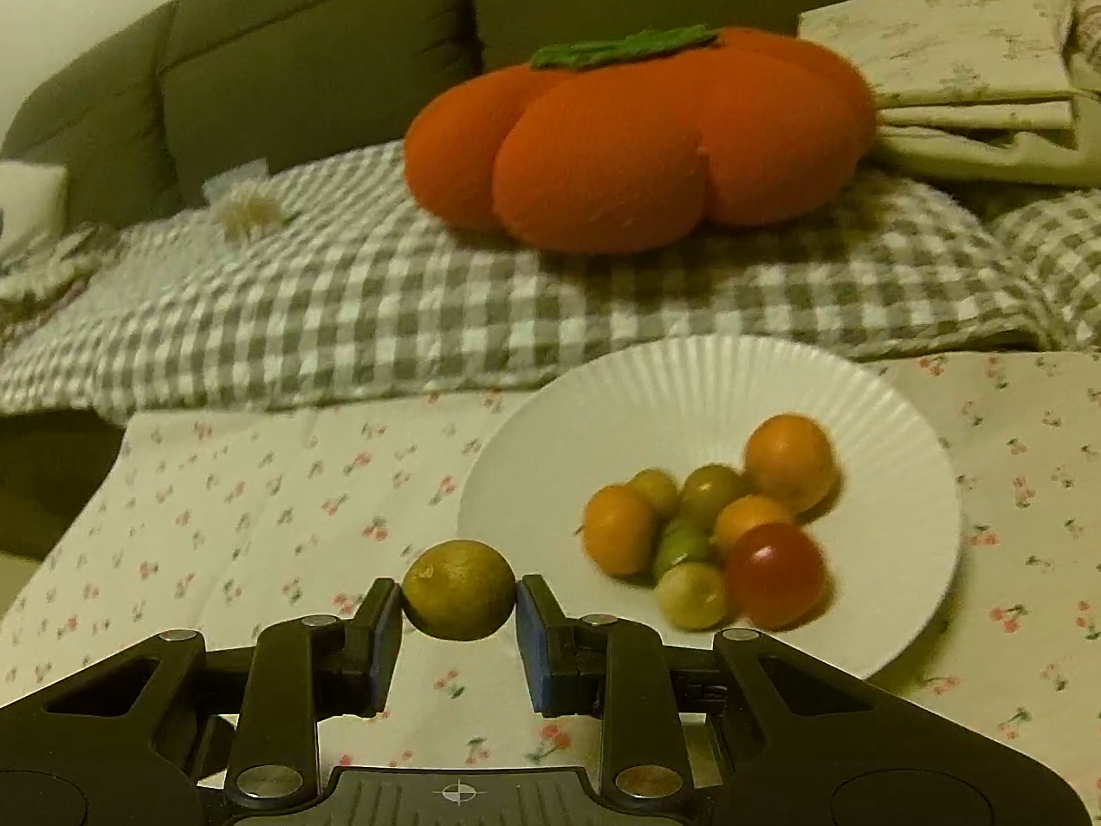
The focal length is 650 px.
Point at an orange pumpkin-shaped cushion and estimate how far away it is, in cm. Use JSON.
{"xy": [751, 129], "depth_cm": 31.0}
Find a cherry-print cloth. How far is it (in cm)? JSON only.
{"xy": [226, 524], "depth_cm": 38.3}
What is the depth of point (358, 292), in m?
0.445
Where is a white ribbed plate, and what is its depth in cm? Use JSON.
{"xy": [678, 406], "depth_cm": 31.3}
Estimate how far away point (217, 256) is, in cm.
61.8
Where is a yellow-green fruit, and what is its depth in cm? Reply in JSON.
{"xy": [462, 587], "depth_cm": 13.2}
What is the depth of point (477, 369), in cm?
39.7
